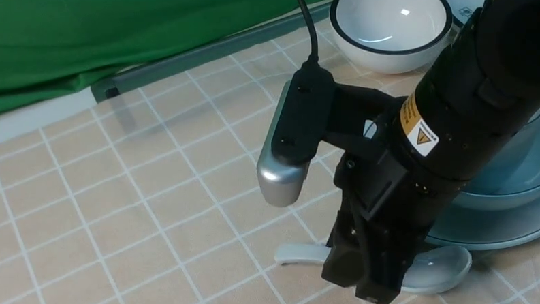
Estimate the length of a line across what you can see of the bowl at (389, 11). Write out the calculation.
True size ~ 10.8 cm
Opposite edges: (331, 25), (451, 25)
Apparent size = 451 - 331 = 120 px
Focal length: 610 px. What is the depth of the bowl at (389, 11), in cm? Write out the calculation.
Distance = focal length * true size / apparent size = 610 * 10.8 / 120 = 54.9 cm
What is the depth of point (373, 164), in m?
0.342
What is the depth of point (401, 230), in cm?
35.7
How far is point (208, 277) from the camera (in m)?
0.450
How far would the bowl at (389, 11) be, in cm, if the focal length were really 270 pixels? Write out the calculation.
Distance = focal length * true size / apparent size = 270 * 10.8 / 120 = 24.3 cm
